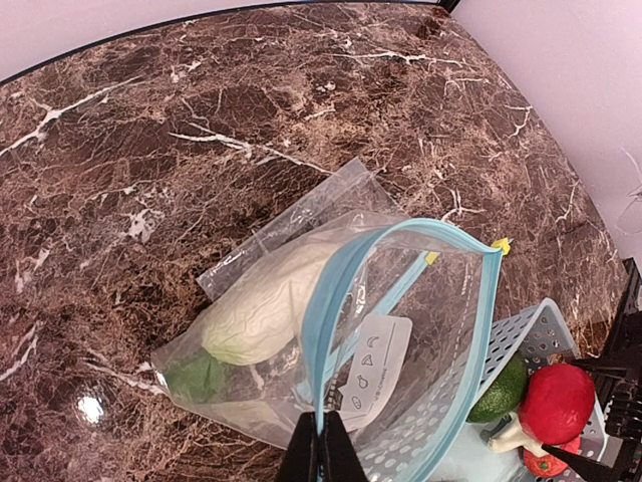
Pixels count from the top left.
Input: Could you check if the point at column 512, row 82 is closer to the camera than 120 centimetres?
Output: yes
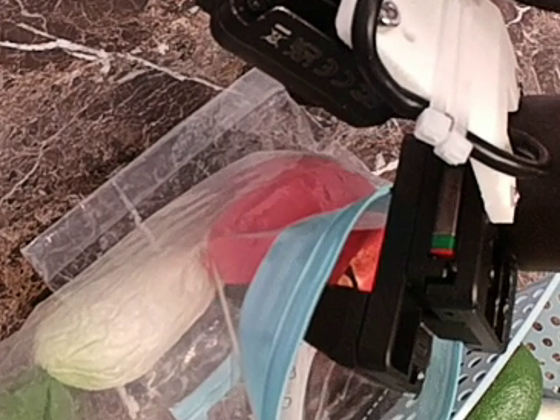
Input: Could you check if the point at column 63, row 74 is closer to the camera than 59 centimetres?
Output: yes
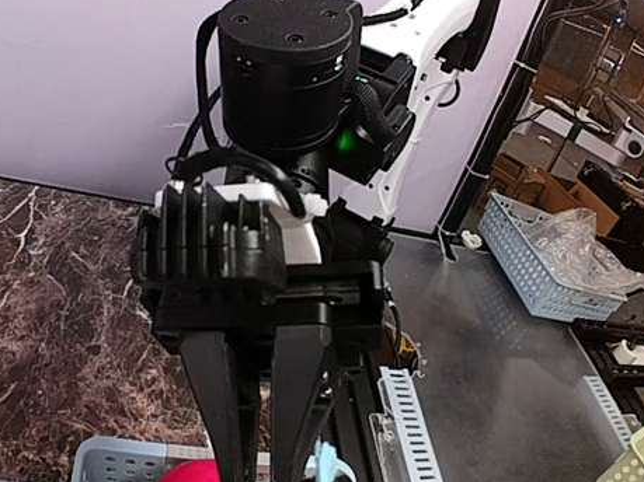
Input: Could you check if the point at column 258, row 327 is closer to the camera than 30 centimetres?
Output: yes
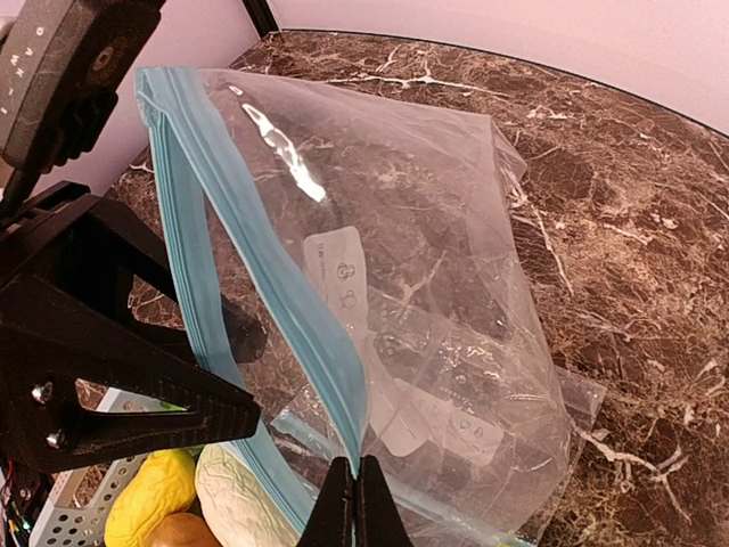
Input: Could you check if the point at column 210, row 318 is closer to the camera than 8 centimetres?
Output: no
